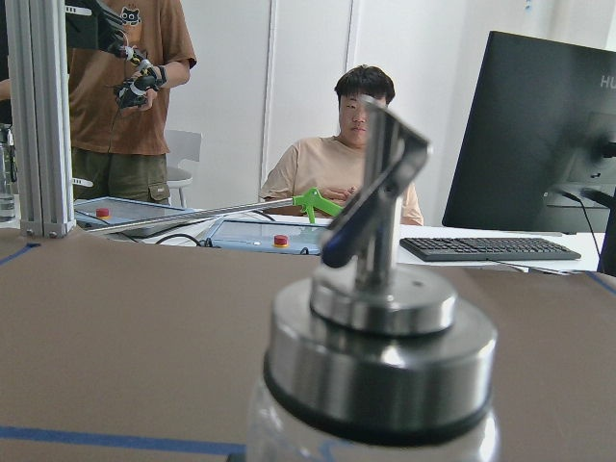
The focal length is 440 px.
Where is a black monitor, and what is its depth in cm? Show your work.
Pixel: (540, 141)
Edges: (524, 230), (558, 42)
Size in the image = √((558 - 524)² + (230 - 42)²) = 191 px
Real size ≈ 31.6 cm
Depth = focal length × real size / size in the image = 440 × 31.6 / 191 = 72.8 cm
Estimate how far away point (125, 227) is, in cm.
97.6
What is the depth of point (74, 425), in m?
0.29
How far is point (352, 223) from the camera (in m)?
0.10
